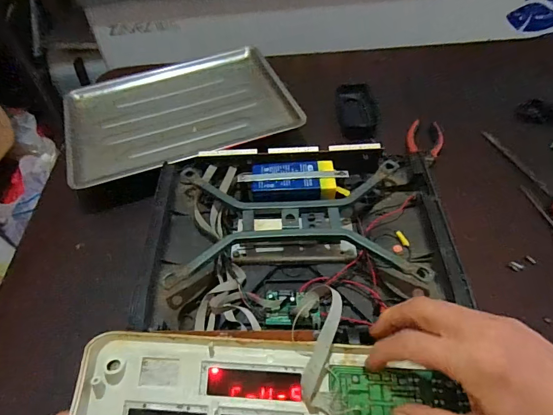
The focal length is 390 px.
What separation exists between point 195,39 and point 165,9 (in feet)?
0.376

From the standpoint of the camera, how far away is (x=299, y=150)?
0.520 metres

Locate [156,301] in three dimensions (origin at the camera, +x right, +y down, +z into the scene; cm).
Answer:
(-12.3, 9.5, 39.1)

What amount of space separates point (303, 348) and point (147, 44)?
110.1 centimetres

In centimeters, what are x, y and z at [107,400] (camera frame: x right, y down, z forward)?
(-14.1, 16.1, 31.4)

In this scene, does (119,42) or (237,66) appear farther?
(119,42)

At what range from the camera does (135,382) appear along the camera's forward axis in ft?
1.054

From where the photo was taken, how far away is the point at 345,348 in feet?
1.082

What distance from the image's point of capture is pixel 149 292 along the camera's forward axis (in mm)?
391

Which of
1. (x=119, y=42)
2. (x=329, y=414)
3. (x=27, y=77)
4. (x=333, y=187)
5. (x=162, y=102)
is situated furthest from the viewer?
(x=27, y=77)

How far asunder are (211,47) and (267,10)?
0.201m

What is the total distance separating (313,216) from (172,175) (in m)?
0.188

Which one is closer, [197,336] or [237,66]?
[197,336]

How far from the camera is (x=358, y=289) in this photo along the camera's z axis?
0.414m

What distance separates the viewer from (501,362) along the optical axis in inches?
9.88

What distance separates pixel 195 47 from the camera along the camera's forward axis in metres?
1.195

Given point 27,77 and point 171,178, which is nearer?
point 171,178

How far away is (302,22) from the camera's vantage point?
1.242 meters

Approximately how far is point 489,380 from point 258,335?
175 mm

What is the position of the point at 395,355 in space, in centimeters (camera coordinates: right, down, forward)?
(8.4, 10.5, 28.1)

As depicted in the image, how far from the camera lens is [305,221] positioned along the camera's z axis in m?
0.437

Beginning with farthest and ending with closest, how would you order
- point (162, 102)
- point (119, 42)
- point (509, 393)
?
point (119, 42) > point (162, 102) > point (509, 393)
